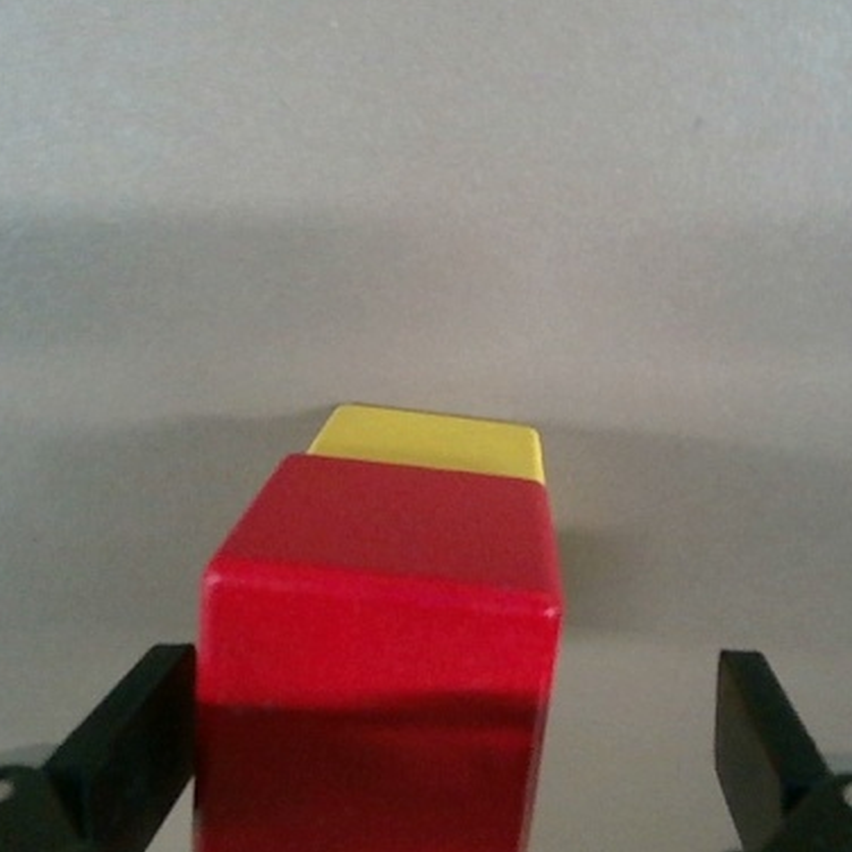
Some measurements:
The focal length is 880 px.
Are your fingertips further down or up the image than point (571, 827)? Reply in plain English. The fingertips are further up in the image.
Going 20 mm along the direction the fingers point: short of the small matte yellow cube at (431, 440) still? Yes.
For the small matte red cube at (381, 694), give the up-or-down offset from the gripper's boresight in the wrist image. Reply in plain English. Moving 17 mm up aligns it.
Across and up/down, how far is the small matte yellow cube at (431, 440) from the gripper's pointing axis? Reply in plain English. The gripper should go 8 mm left and 44 mm up.
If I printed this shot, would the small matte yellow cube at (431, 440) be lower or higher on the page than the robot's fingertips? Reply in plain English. The small matte yellow cube at (431, 440) is higher in the shot.
